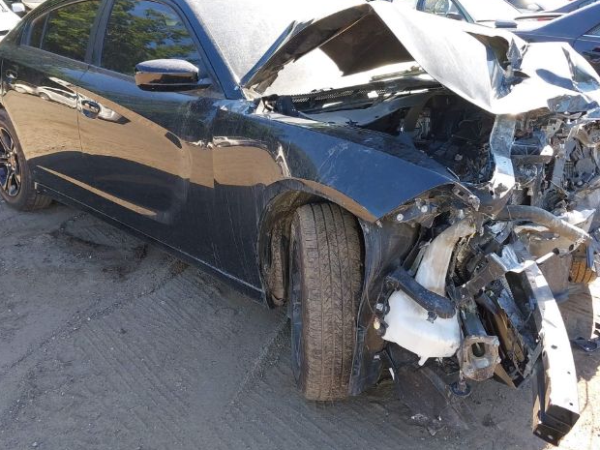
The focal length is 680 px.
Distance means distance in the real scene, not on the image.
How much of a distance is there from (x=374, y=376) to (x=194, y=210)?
129cm

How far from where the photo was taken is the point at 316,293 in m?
2.72

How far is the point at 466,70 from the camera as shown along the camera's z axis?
2713 millimetres

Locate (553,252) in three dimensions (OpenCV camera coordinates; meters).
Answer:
(1.09, 0.12, 2.91)

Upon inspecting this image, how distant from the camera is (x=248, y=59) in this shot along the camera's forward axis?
11.4 ft

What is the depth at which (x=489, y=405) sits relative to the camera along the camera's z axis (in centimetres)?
299

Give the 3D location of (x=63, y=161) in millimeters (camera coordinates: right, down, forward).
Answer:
(-1551, -419, 4421)

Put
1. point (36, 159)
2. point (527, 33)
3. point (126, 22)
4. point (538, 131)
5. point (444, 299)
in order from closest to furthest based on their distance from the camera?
point (444, 299) < point (538, 131) < point (126, 22) < point (36, 159) < point (527, 33)

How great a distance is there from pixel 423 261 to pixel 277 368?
1105 mm

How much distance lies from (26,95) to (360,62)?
2.54 m

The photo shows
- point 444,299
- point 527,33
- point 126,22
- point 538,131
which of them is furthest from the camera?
point 527,33

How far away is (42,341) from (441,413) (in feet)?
6.94

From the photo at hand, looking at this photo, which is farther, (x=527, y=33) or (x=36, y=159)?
(x=527, y=33)

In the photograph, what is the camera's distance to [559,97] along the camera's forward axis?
9.73 feet

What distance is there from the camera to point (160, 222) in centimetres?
372

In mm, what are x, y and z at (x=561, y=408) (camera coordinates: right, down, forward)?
(826, 580, 2146)

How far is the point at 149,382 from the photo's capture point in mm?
3177

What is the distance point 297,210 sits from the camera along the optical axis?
2.87 m

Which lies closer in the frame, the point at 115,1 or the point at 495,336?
the point at 495,336

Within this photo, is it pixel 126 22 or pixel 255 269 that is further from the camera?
pixel 126 22

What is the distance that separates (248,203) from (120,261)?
1659 mm

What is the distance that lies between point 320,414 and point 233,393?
42 centimetres

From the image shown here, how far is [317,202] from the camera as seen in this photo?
9.39 ft
